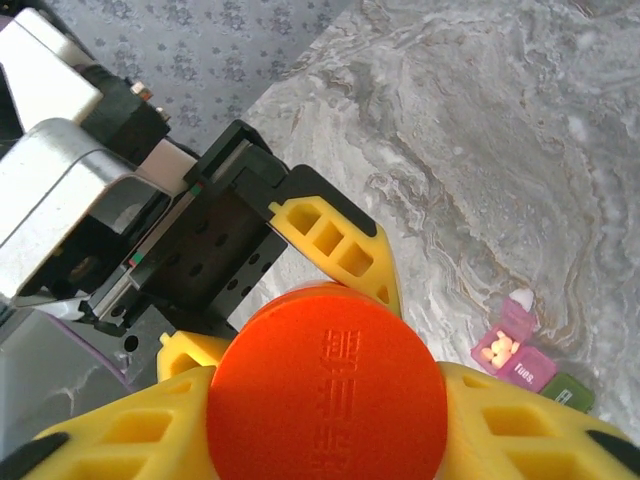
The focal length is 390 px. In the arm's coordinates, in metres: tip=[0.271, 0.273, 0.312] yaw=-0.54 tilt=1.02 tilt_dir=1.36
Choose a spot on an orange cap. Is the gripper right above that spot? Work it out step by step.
Orange cap: at (327, 389)
Spot straight below the gripper: (325, 388)
Offset right in the image ≈ 0.010 m
Offset up in the image ≈ -0.003 m
Image right, in the arm's axes = (cos(yaw), sin(yaw)) = (cos(-0.54), sin(-0.54)) = (0.858, -0.514)
Image up, in the arm's axes = (-sin(yaw), cos(yaw)) = (0.514, 0.858)
Move = offset right × image right + offset up × image up = 0.010 × (0.858, -0.514) + (-0.003) × (0.514, 0.858) = (0.007, -0.008) m
New position = tip + move = (0.271, 0.273) + (0.007, -0.008) = (0.278, 0.265) m
Length of the move = √(0.007² + (-0.008)²) = 0.011 m
Lined up (within 0.02 m)? 0.011 < 0.02, so yes
